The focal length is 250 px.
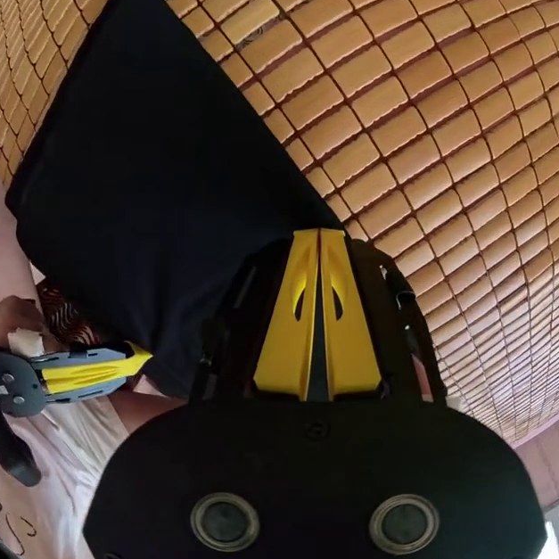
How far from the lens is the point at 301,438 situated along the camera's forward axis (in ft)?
0.16

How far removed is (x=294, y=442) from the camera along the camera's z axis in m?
0.05

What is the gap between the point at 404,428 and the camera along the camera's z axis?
46 mm

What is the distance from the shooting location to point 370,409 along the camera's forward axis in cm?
5.1

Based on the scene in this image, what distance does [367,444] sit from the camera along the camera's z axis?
0.04 metres

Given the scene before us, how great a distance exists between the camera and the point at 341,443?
4.7 centimetres

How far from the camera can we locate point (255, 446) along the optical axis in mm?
49

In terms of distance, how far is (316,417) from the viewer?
0.170ft

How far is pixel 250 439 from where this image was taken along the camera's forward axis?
0.164 ft
